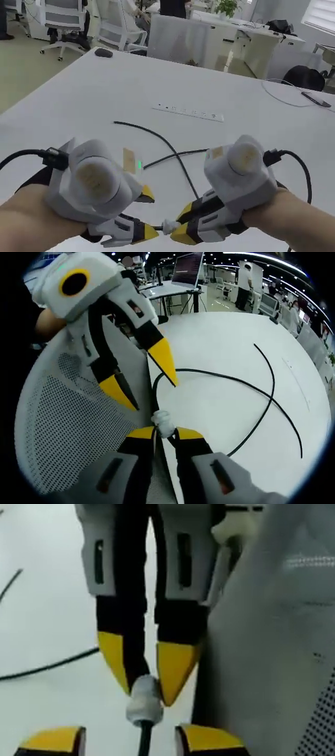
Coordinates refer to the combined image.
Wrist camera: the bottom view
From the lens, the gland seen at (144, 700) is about 14 cm away.
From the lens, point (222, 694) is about 27 cm away.
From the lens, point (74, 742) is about 9 cm away.
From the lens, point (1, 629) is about 38 cm away.
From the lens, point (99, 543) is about 14 cm away.
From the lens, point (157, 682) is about 15 cm away.
